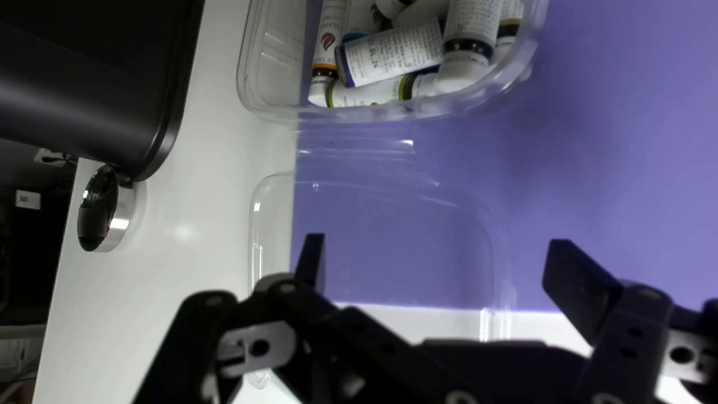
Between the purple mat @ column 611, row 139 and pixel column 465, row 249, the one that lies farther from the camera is pixel column 465, row 249.
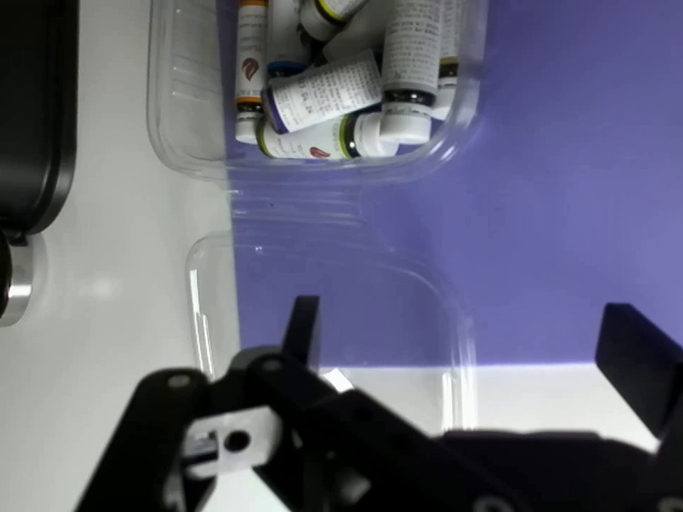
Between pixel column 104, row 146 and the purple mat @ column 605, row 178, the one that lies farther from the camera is pixel column 104, row 146.
